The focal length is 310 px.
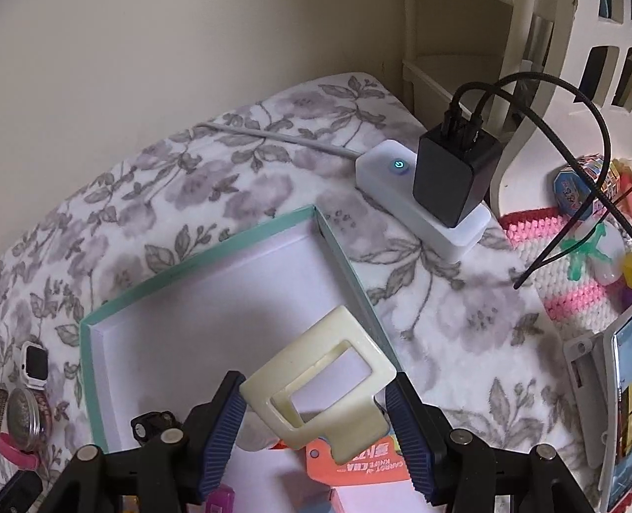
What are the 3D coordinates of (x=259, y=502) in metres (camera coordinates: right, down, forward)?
(-0.038, 0.162, 0.151)

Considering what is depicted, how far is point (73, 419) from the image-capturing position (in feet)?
0.632

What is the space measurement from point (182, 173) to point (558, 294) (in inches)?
15.92

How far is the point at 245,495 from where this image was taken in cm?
15.4

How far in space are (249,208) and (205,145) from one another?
13.4 cm

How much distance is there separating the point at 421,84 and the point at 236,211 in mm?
331

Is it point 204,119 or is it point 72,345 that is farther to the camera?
point 204,119

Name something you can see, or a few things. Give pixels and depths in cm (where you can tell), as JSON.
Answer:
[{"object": "cream plastic clip", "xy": [322, 383]}, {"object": "orange card", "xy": [360, 463]}, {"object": "small watch", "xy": [34, 363]}, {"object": "teal-rimmed tray", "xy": [199, 265], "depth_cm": 22.9}]

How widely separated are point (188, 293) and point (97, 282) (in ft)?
0.426

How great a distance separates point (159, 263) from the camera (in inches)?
10.28

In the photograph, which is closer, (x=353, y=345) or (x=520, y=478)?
(x=520, y=478)

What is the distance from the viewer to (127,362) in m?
0.214

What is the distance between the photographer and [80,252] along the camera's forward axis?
0.954 ft

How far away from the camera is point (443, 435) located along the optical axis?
0.226ft

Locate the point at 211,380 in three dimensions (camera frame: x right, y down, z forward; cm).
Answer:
(-7.7, 8.9, 19.9)

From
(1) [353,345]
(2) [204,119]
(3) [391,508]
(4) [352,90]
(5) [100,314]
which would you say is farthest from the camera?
(2) [204,119]

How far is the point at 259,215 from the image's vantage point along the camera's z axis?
0.883 ft

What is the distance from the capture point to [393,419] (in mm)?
95
